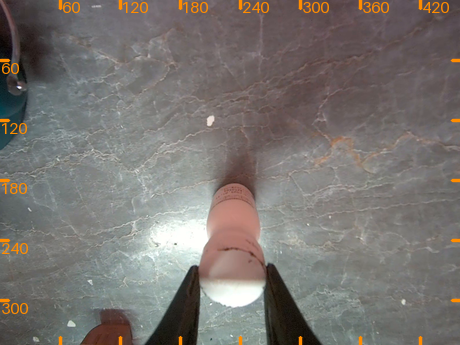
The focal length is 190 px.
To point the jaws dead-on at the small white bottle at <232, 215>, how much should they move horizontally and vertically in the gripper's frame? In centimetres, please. right 0.3 and up 1.4
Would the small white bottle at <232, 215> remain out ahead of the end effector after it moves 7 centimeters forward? No
